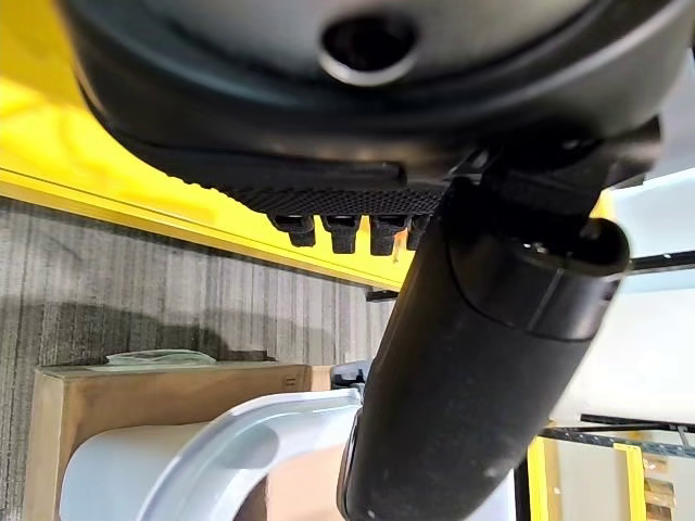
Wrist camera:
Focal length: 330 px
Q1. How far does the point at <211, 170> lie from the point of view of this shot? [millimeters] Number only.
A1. 64

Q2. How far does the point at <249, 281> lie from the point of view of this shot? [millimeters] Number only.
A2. 695

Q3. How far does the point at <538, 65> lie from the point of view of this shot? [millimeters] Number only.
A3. 43

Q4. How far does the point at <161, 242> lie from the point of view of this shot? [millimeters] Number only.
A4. 572

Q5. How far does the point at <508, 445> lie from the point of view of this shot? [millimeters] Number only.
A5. 75

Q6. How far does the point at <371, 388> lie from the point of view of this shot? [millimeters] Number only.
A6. 87

